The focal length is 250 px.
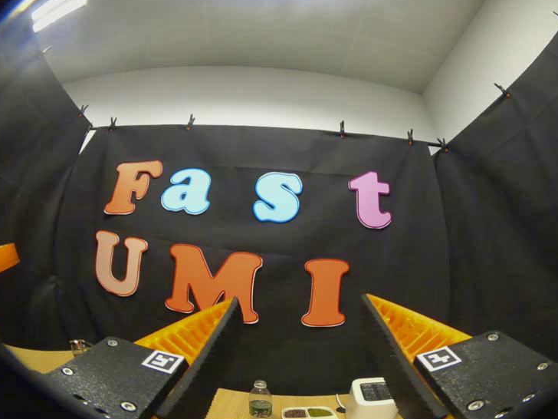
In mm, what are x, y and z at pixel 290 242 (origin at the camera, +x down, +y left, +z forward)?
(100, -31, 659)

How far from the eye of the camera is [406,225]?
684mm

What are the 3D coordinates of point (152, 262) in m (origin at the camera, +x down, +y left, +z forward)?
(0.185, 0.385, 0.660)

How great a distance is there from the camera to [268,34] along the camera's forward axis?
4.338ft

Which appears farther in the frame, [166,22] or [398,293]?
[166,22]

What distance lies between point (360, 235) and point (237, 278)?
36.8 cm

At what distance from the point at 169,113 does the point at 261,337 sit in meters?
1.668

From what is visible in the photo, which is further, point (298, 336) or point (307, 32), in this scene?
point (307, 32)

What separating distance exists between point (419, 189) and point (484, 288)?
16.92 inches

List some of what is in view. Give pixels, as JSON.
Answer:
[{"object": "white boxy appliance", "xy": [371, 404]}, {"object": "white divided dish", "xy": [310, 417]}, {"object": "small clear bottle", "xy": [260, 402]}]

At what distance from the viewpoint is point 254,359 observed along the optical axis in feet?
1.923

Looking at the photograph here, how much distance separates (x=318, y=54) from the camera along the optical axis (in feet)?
4.761

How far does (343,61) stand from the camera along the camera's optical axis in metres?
1.467

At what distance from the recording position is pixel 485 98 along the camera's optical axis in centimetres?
84.2

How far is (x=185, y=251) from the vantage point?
25.53 inches

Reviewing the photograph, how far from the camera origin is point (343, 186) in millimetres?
710

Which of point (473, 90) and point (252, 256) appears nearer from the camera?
point (252, 256)

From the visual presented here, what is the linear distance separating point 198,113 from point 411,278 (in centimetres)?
161.3
